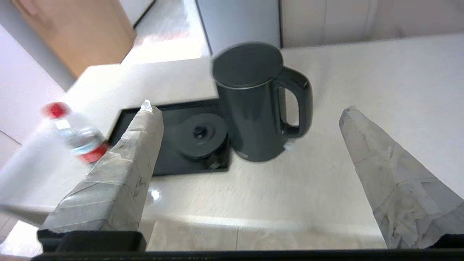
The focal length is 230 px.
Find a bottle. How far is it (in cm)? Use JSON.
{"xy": [81, 135], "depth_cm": 47.9}
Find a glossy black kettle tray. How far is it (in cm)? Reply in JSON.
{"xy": [174, 164], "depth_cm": 56.8}
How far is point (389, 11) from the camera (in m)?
1.45
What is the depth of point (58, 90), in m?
1.86
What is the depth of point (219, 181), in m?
0.52
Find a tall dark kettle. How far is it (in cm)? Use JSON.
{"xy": [250, 71], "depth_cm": 36.9}
